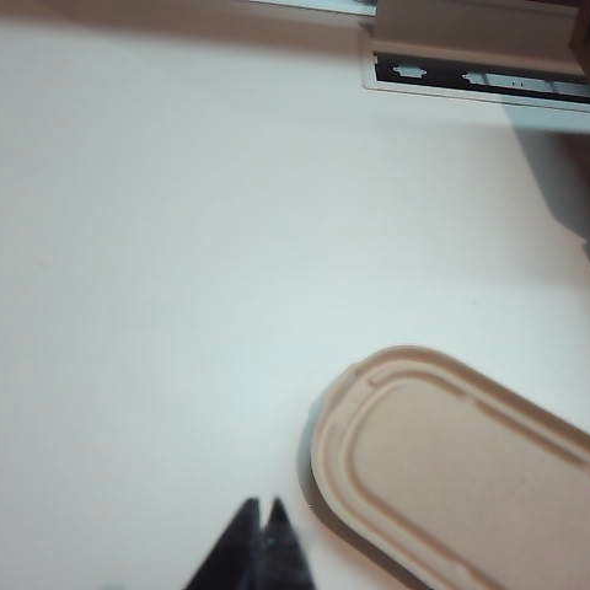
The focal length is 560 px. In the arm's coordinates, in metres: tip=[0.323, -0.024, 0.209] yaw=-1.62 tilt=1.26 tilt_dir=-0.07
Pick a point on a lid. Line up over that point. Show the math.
Lid: pixel (493, 472)
Spot straight below the gripper: below the picture
Offset right in the picture ≈ 0.117 m
Offset up in the picture ≈ 0.100 m
Picture right, in the arm's axes = (cos(yaw), sin(yaw)) = (cos(-1.62), sin(-1.62)) = (-0.049, -0.999)
Picture up, in the arm's axes = (-sin(yaw), cos(yaw)) = (0.999, -0.049)
Move = offset right * picture right + offset up * picture up = 0.117 * (-0.049, -0.999) + 0.100 * (0.999, -0.049) = (0.094, -0.122) m
New position = tip + move = (0.323, -0.024) + (0.094, -0.122) = (0.417, -0.146) m
Distance to move = sqrt(0.094^2 + (-0.122)^2) = 0.154 m
Lined up before the move (within 0.02 m)? 0.154 >= 0.02, so no
